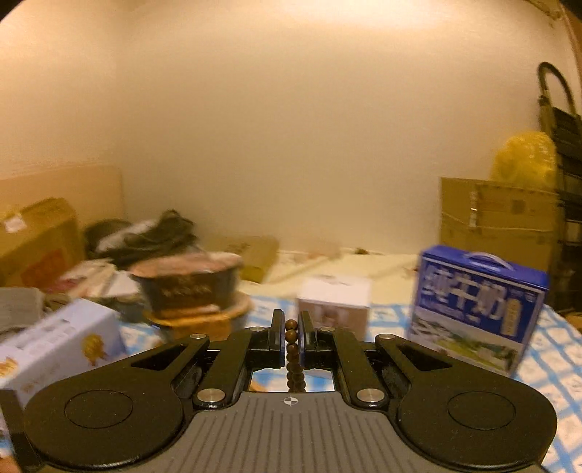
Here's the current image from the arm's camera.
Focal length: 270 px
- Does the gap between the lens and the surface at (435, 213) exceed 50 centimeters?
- Yes.
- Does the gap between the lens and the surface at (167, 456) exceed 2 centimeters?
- Yes.
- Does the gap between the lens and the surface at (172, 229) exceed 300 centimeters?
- No.
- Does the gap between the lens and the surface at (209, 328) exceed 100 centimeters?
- No.
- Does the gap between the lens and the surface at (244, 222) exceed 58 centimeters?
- Yes.
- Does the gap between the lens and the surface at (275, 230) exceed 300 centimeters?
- No.
